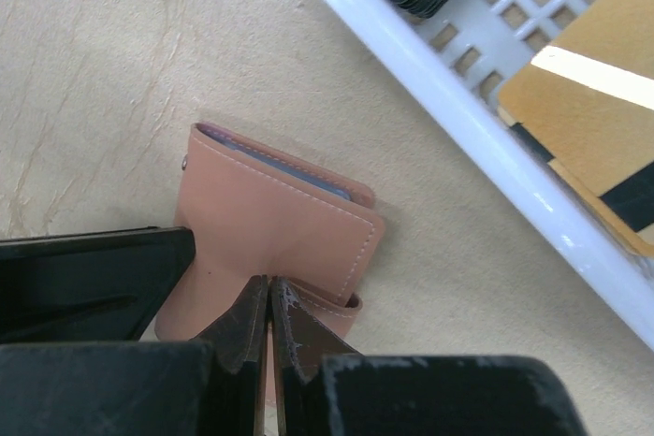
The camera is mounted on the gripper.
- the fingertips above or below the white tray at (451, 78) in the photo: below
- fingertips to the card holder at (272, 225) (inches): 1
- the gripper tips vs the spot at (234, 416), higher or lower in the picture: higher
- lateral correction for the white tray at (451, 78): right
